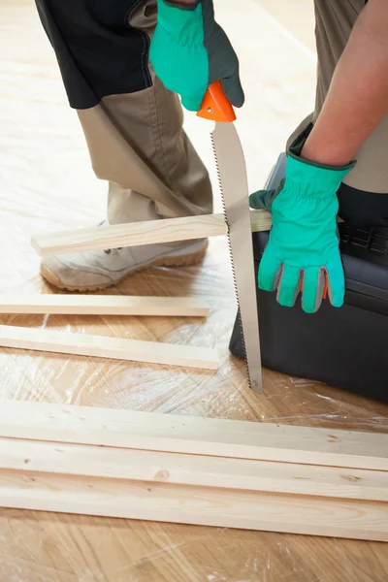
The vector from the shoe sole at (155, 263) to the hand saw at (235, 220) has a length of 0.4 meters.
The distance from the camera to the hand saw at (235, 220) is 1.3 meters.
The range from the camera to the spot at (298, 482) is 1.3 meters.
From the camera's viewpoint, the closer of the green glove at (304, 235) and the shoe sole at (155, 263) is the green glove.
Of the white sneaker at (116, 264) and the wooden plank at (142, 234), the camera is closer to the wooden plank.
